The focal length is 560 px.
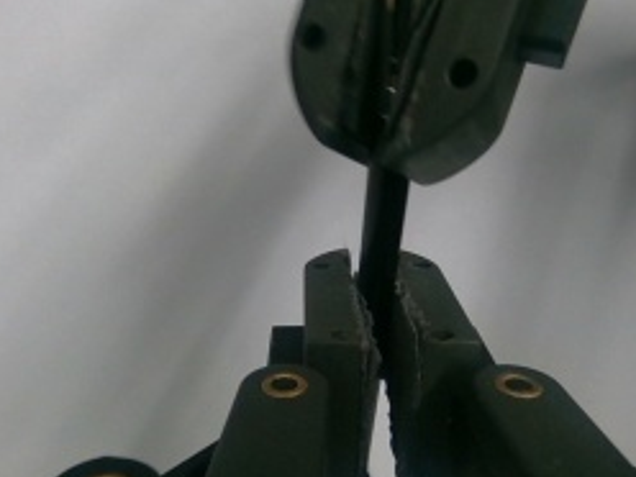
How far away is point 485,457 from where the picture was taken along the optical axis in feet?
0.21

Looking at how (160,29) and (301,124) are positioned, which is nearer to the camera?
(301,124)

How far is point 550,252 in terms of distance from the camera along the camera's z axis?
0.22 meters

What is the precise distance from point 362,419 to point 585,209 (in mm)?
191

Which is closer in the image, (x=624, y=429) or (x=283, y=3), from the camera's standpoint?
(x=624, y=429)

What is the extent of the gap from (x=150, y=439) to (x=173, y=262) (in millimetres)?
64

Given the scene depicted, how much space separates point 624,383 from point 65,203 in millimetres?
217

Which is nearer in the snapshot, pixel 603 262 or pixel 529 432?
pixel 529 432

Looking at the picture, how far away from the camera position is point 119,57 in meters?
0.26

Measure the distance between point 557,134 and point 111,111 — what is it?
0.20 meters

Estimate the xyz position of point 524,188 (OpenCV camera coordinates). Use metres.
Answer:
(0.087, -0.021, 0.235)

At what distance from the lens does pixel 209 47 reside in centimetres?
26.7

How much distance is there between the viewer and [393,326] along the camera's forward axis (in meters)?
0.09

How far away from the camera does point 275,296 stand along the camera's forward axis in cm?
20.2

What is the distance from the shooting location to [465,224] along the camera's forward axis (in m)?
0.22

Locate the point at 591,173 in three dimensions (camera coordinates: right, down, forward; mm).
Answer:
(119, -28, 242)

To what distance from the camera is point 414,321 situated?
0.08 metres
